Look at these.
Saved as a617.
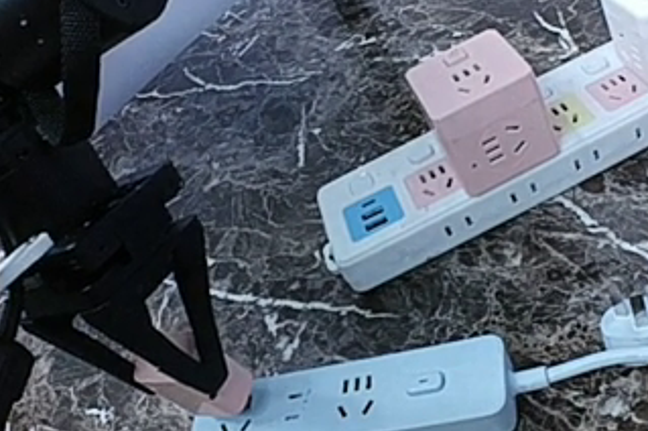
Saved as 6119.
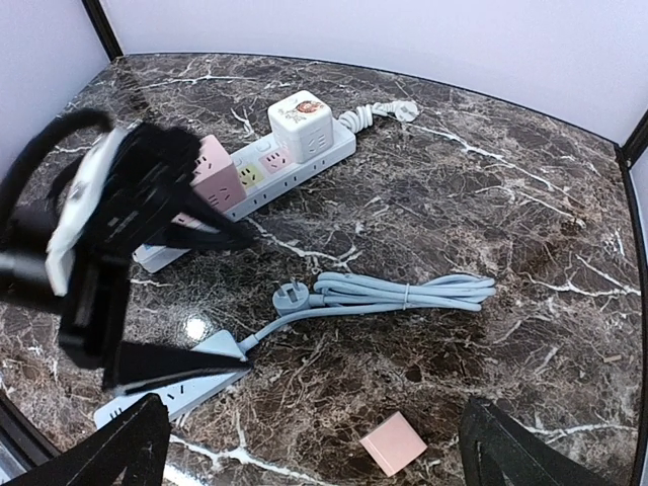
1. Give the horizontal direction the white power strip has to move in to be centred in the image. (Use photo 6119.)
right
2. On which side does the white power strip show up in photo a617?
right
